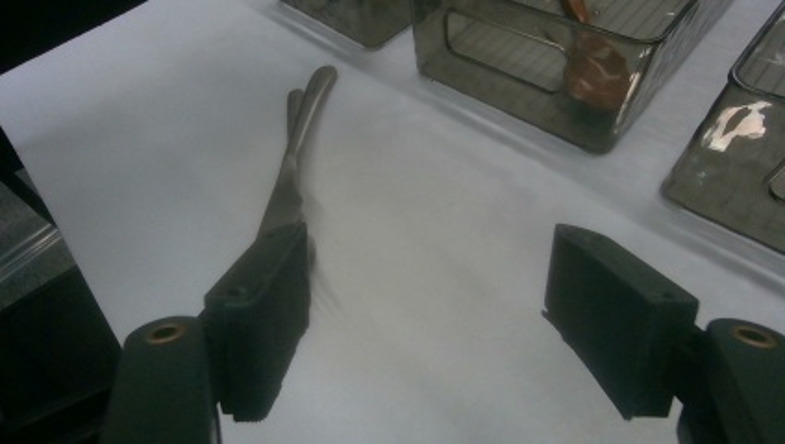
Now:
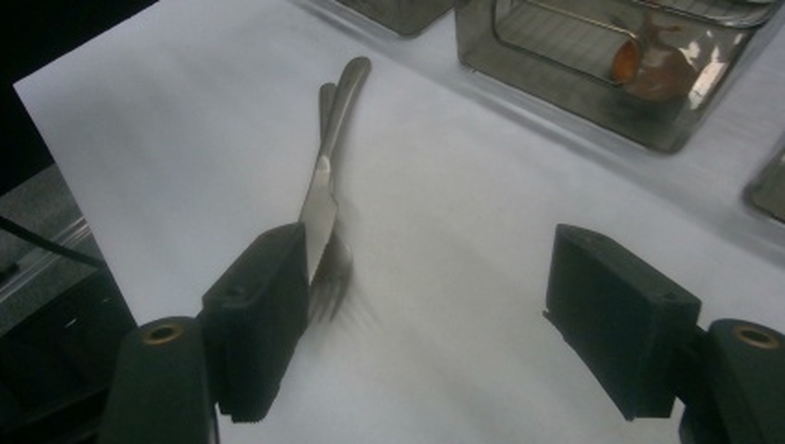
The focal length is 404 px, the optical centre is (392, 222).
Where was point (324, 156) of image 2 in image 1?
[291, 156]
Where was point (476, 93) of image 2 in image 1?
[433, 100]
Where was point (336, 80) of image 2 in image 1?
[303, 87]
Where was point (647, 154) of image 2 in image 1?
[582, 154]
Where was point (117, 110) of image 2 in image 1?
[87, 112]
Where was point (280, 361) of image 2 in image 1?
on the gripper
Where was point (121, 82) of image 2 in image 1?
[91, 86]
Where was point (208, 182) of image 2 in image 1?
[178, 181]
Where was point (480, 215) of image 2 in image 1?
[434, 209]
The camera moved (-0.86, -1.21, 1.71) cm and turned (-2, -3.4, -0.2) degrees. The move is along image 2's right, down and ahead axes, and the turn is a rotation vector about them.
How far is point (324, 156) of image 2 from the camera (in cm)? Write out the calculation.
In image 1: (291, 156)
Lens distortion: small
With the camera's turn undone = (291, 156) rotated by (2, 3.4, 0.2) degrees = (316, 142)
Disparity in y = 142 - 156 = -14 px
Pixels from centre = 142 - 222 = -80 px
Depth = (focal length * move down - pixels from centre * move ahead) / disparity = (404 * (-1.21) - (-80) * 1.71) / (-14) = (-488.84 - (-136.8)) / (-14) = -352.04 / (-14) = 25.1 cm
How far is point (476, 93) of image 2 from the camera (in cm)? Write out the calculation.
In image 1: (433, 100)
Lens distortion: small
With the camera's turn undone = (433, 100) rotated by (2, 3.4, 0.2) degrees = (458, 84)
Disparity in x = 458 - 476 = -18 px
Pixels from centre = 458 - 392 = 66 px
Depth = (focal length * move right - pixels from centre * move ahead) / disparity = (404 * (-0.86) - 66 * 1.71) / (-18) = (-347.44 - 112.86) / (-18) = -460.3 / (-18) = 25.6 cm
